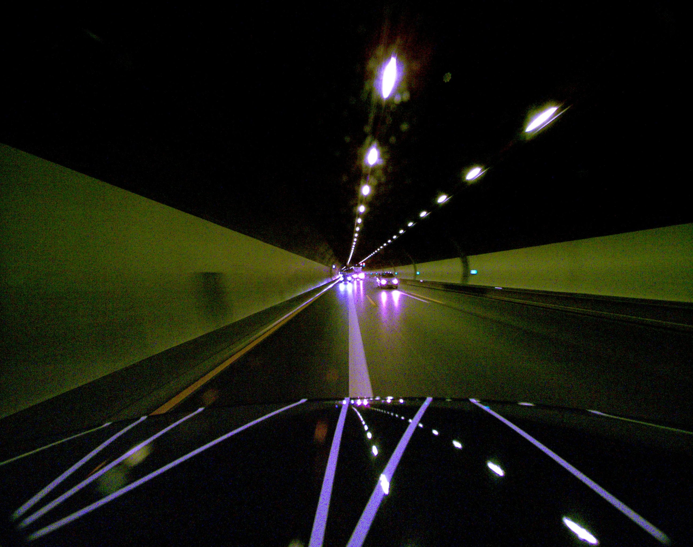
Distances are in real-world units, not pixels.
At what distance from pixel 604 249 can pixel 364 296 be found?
13127 mm

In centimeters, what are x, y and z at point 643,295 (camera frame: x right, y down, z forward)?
(1275, 83, 1049)

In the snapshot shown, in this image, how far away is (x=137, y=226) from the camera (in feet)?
14.8

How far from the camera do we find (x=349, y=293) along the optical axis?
19.7m

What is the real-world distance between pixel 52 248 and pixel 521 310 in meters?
13.2

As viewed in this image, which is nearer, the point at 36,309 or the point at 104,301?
the point at 36,309

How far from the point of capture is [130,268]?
4.48 metres

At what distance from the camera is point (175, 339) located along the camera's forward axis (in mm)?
5198

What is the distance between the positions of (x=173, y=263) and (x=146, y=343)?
1852 millimetres

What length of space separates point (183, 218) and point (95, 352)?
317cm

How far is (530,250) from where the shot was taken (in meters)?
16.8

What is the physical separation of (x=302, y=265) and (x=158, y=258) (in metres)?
15.4

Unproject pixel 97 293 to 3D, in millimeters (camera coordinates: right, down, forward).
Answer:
(-3981, 284, 3875)

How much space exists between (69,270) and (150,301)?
149 cm

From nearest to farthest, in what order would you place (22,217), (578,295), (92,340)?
(22,217)
(92,340)
(578,295)

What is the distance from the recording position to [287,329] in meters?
7.50

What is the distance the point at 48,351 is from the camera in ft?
10.3

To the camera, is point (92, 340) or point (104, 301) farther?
point (104, 301)

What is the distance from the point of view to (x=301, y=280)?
1999 centimetres

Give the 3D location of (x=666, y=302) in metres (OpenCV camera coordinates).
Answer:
(12.67, 1.04, 9.68)

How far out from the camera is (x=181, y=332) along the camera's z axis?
5444 mm

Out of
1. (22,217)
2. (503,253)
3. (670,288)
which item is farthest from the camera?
(503,253)

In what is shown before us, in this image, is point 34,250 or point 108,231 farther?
point 108,231
